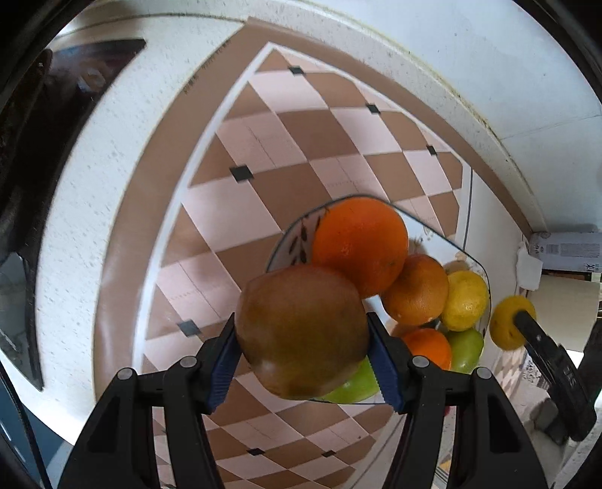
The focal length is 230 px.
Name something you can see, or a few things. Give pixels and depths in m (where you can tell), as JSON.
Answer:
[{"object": "brown-red apple", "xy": [301, 331], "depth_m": 0.079}, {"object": "glass fruit plate", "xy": [289, 244]}, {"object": "black stove", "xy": [33, 158]}, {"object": "lemon", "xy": [464, 301], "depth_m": 0.160}]

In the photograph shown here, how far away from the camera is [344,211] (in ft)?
0.39

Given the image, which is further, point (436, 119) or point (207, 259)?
point (436, 119)

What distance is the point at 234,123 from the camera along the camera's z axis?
0.15 meters

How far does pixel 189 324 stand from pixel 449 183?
0.30 metres

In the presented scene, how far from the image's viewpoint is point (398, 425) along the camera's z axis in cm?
21.3

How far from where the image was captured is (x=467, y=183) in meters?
0.23

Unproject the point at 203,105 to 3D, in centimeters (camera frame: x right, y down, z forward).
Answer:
(-8.0, -12.1, 14.5)

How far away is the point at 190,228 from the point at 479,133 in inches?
13.55

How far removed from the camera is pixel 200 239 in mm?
151

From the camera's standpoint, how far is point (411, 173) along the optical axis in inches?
7.93

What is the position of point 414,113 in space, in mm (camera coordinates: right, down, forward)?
(128, -162, 204)

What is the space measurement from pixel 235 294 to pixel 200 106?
0.15m

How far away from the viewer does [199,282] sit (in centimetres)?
15.1

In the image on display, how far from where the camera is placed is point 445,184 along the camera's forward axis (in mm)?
217

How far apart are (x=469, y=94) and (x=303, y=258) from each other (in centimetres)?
27.0

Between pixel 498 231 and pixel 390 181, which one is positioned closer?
pixel 390 181

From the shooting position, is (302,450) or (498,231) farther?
(498,231)
